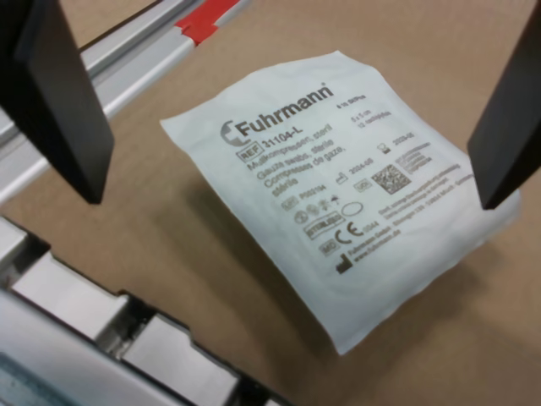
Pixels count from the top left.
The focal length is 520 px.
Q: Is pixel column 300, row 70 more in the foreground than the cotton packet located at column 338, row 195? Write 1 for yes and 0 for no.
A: 0
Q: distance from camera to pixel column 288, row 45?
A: 23.5 centimetres from the camera.
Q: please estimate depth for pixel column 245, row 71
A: Depth: 22.0 centimetres.
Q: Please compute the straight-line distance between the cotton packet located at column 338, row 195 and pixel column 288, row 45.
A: 11.3 centimetres or so.
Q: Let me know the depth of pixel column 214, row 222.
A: 17.0 centimetres, roughly.
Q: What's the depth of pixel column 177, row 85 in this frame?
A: The camera is 21.1 centimetres from pixel column 177, row 85.
